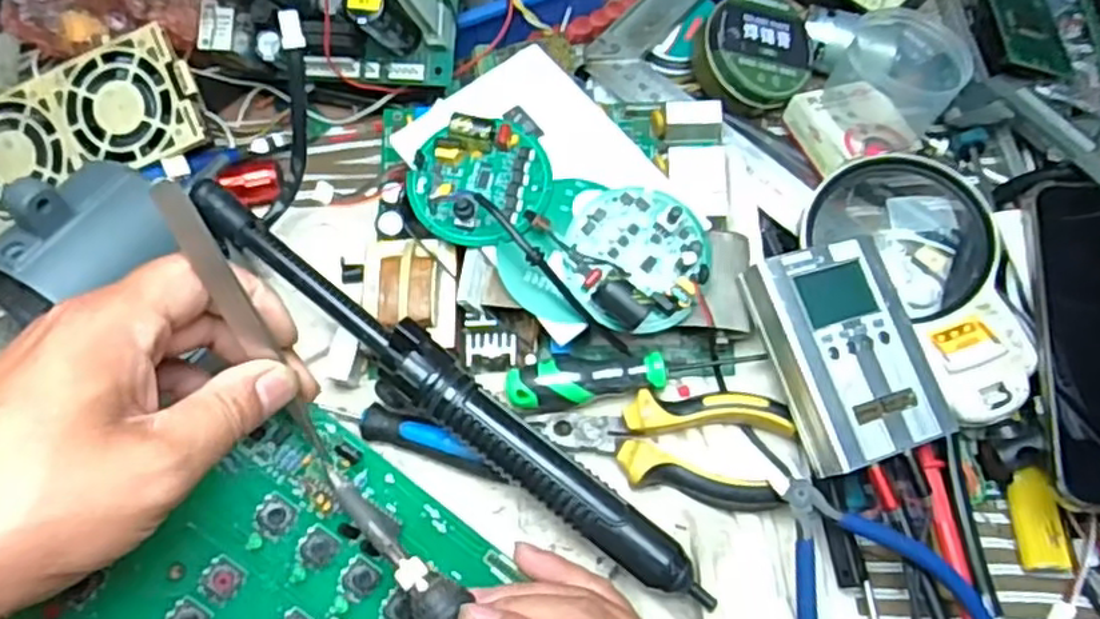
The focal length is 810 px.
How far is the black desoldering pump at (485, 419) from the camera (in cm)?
38.2
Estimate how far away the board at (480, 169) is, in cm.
40.3
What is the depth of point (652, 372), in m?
0.39
